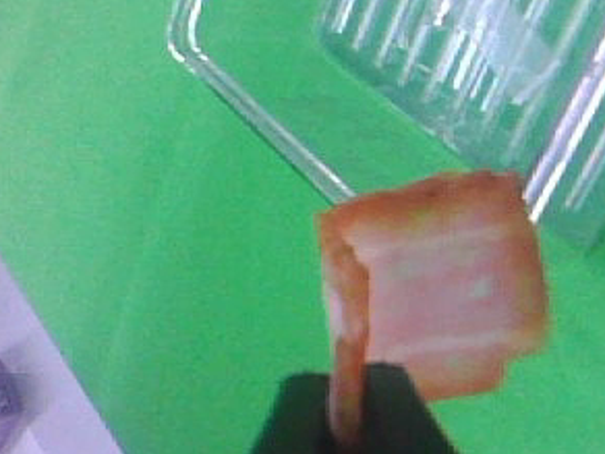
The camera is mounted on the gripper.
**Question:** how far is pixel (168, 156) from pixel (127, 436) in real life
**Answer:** 12.1 centimeters

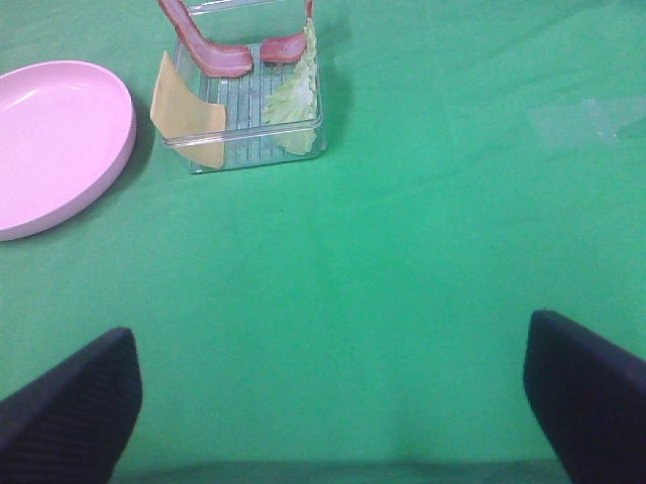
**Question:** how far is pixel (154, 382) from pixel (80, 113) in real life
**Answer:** 29.6 centimeters

